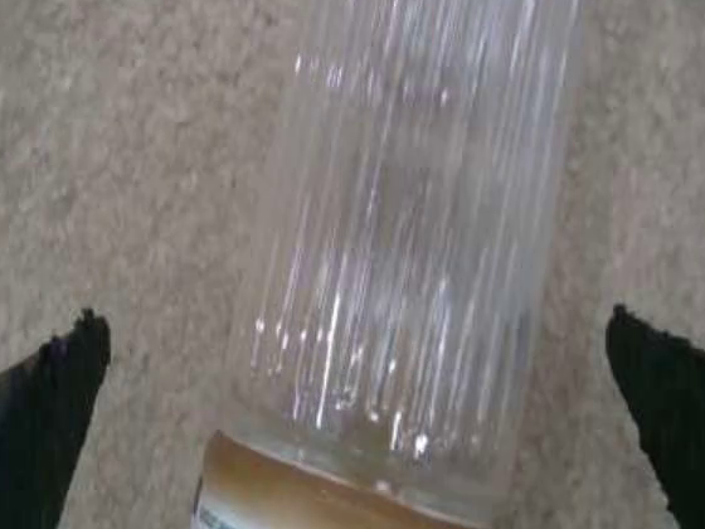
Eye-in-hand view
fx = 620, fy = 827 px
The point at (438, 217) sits 5.7 in from the camera.
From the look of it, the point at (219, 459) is 3.7 in from the camera.
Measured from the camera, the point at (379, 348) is 5.5 in away.
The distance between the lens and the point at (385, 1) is 6.2 in.
